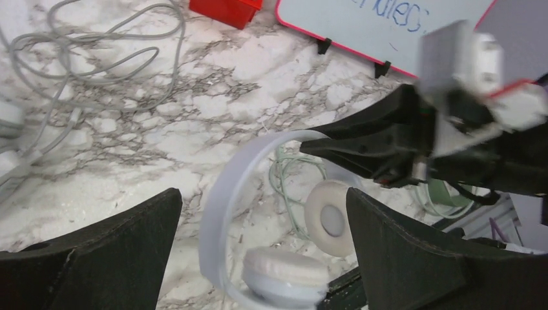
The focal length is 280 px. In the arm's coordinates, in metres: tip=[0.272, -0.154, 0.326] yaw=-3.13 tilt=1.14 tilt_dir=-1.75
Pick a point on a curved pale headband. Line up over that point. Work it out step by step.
Curved pale headband: at (220, 209)
Spot straight below the gripper: (233, 201)
Offset right in the image: about -0.008 m
Offset up in the image: about -0.006 m
Image right, in the arm's axes = (cos(yaw), sin(yaw)) = (cos(-3.13), sin(-3.13)) = (-1.000, -0.012)
Image up, in the arm's axes = (-sin(yaw), cos(yaw)) = (0.012, -1.000)
Move = offset right * image right + offset up * image up = -0.008 * (-1.000, -0.012) + (-0.006) * (0.012, -1.000) = (0.008, 0.006) m
Target = tip + move = (0.272, -0.154) + (0.008, 0.006) = (0.280, -0.148) m
Length of the move = sqrt(0.008^2 + 0.006^2) = 0.010 m
Lined up to begin with (within 0.02 m)? 0.010 < 0.02, so yes
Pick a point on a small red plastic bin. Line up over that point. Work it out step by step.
Small red plastic bin: at (232, 12)
Spot straight below the gripper: (233, 201)
Offset right in the image: about 0.039 m
Offset up in the image: about 0.338 m
Image right, in the arm's axes = (cos(yaw), sin(yaw)) = (cos(-3.13), sin(-3.13)) = (-1.000, -0.012)
Image up, in the arm's axes = (-sin(yaw), cos(yaw)) = (0.012, -1.000)
Move = offset right * image right + offset up * image up = 0.039 * (-1.000, -0.012) + 0.338 * (0.012, -1.000) = (-0.035, -0.338) m
Target = tip + move = (0.272, -0.154) + (-0.035, -0.338) = (0.237, -0.492) m
Length of the move = sqrt((-0.035)^2 + (-0.338)^2) = 0.340 m
Lined up to begin with (within 0.02 m)? 0.340 >= 0.02, so no
